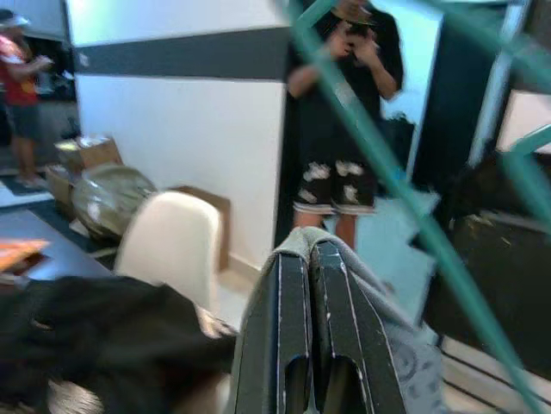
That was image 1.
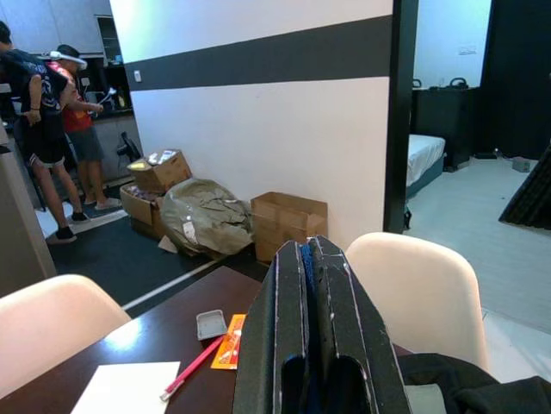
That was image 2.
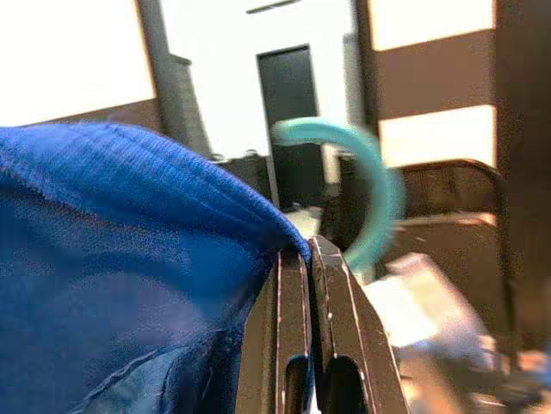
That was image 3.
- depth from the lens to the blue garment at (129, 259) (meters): 0.102
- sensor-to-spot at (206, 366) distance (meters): 0.099
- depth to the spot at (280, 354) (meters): 0.064
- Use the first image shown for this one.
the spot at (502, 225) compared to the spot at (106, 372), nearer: spot at (106, 372)
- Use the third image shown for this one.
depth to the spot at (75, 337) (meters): 0.113
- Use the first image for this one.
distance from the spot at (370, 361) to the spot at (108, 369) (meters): 0.330
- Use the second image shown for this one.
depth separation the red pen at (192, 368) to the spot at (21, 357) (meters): 0.100
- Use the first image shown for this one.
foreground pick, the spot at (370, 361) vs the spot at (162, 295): spot at (370, 361)
